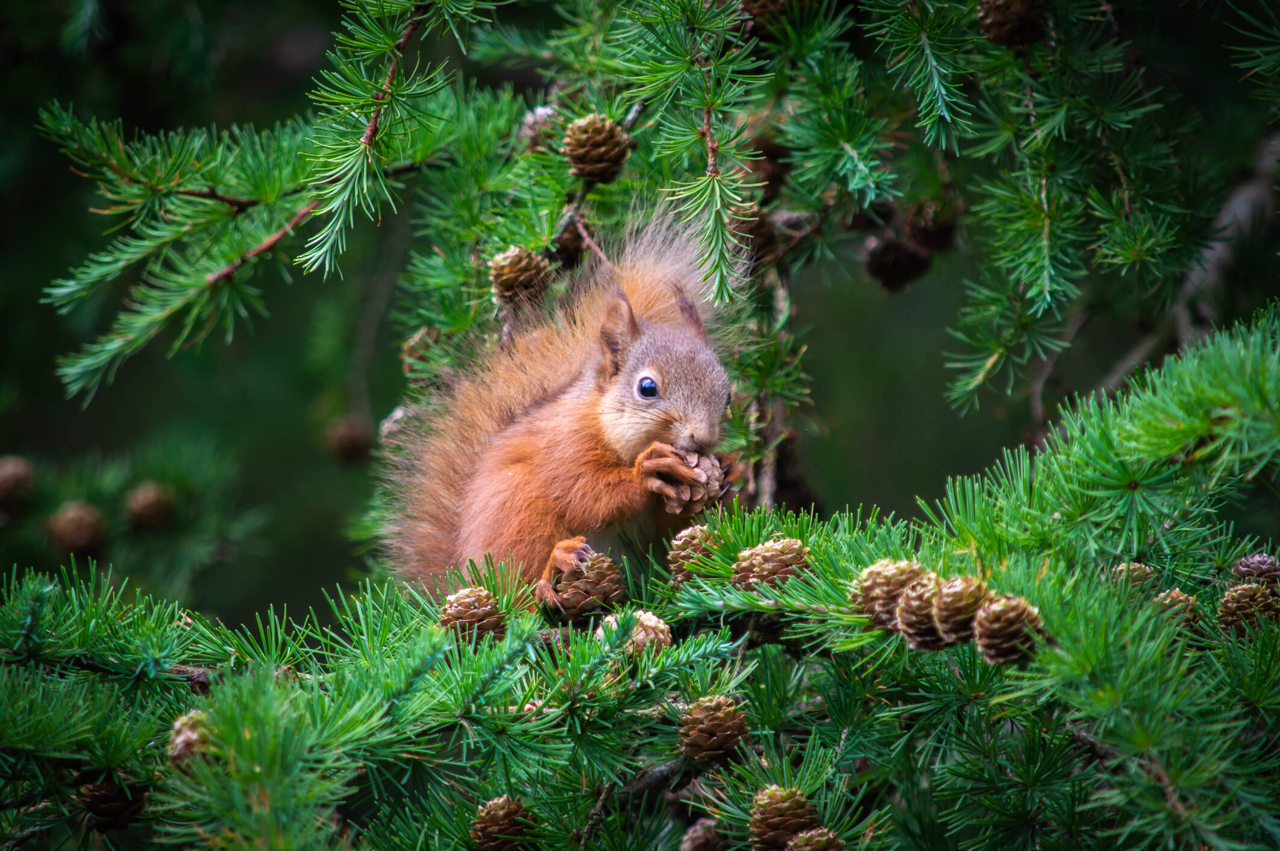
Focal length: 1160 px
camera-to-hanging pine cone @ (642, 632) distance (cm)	46
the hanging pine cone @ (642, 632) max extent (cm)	3
